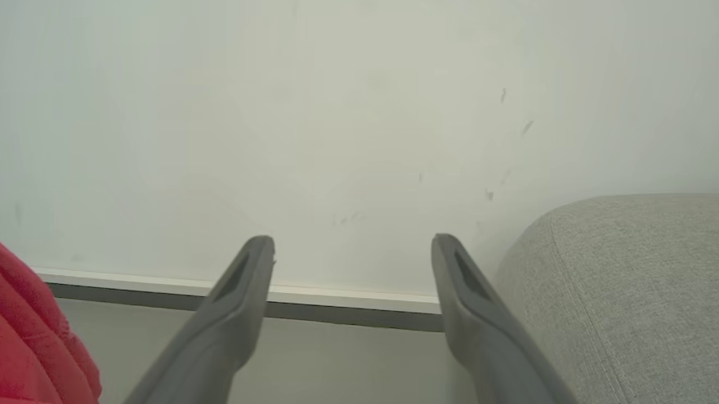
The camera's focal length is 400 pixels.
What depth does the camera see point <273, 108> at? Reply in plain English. I'd say 51 cm.
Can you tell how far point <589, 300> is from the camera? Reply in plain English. It's about 25 cm away.
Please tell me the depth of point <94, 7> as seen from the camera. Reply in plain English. Around 49 cm.
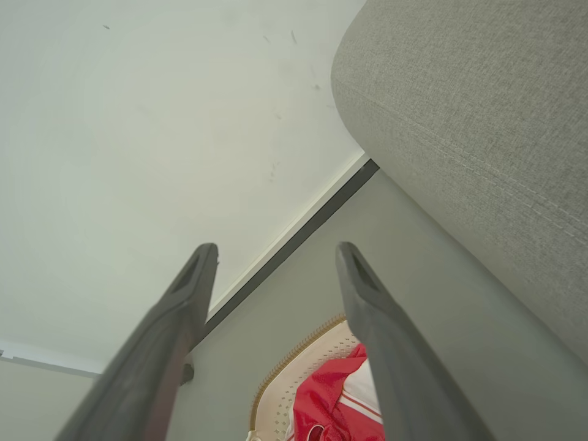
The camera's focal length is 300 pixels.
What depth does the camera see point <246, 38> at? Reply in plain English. I'd say 52 cm.
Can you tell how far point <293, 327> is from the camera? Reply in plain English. It's about 71 cm away.
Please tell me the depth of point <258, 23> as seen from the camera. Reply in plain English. Around 51 cm.
